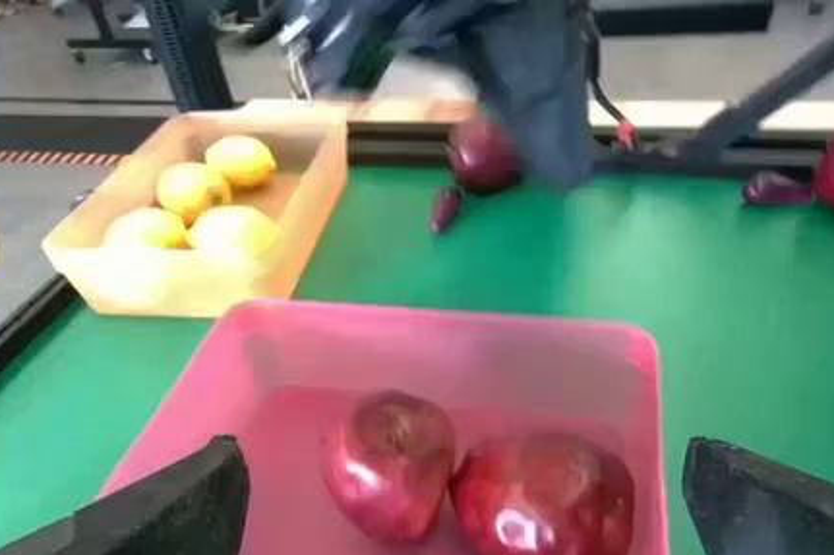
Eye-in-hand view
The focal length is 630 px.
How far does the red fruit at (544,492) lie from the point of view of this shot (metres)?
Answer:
0.264 metres
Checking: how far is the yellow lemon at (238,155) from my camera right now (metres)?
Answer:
0.616 metres
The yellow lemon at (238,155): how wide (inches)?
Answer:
2.3 inches
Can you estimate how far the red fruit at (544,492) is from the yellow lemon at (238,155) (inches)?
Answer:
19.3 inches
